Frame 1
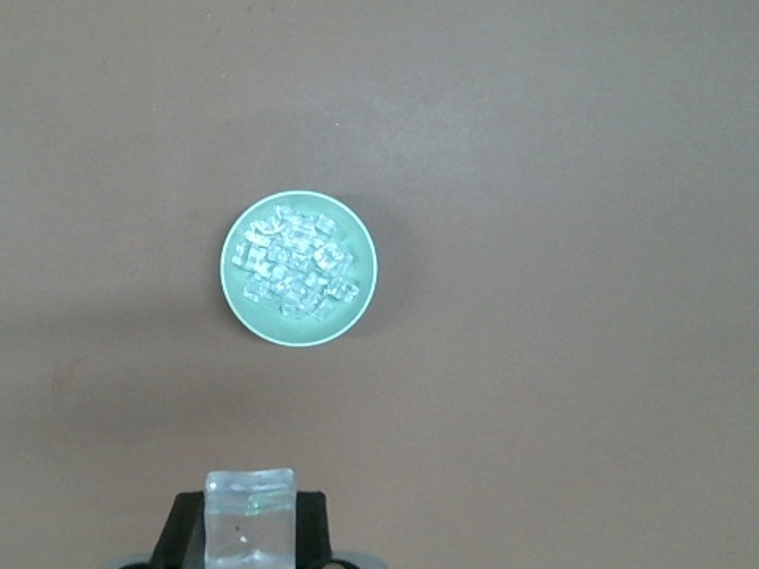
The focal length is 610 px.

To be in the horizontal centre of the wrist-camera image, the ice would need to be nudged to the right.
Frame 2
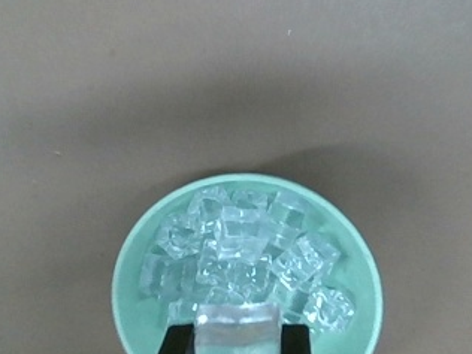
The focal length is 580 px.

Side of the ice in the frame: right.
